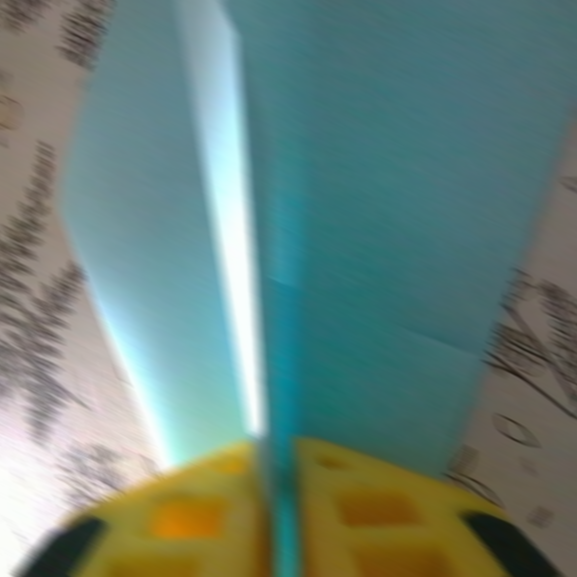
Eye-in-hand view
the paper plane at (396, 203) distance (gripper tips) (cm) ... 5.3
